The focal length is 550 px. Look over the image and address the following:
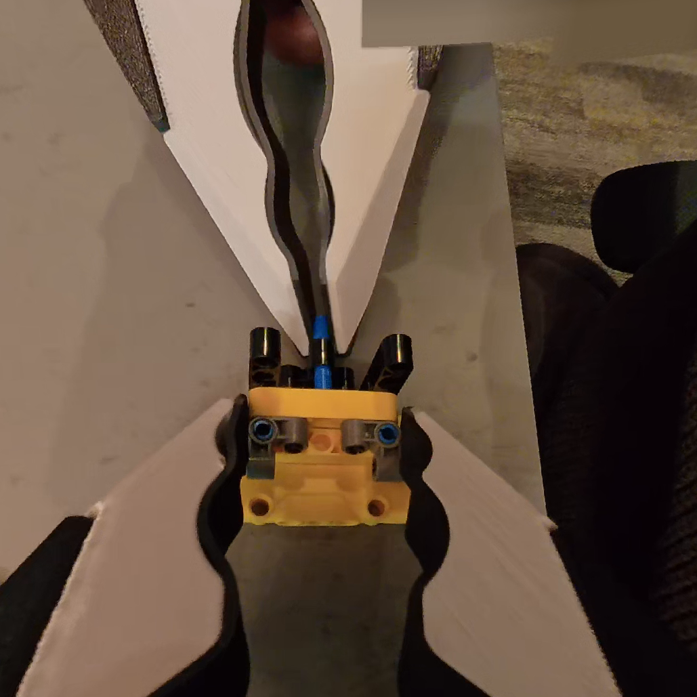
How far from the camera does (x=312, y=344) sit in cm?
15.3

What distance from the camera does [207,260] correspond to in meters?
0.184

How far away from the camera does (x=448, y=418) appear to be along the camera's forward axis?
172mm

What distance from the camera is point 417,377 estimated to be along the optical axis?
6.97 inches

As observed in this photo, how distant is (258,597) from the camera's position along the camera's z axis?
13.6 centimetres

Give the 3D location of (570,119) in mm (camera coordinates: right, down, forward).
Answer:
(507, -494, 1412)

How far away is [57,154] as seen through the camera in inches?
7.56

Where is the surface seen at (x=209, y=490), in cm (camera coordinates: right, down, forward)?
(-2.6, 2.7, 9.5)

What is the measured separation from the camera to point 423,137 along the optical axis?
226mm

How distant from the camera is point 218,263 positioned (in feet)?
0.603

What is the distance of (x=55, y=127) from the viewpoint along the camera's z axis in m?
0.197

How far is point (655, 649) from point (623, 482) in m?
0.121

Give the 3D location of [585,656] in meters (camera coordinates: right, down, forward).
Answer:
(0.031, 0.040, 0.064)
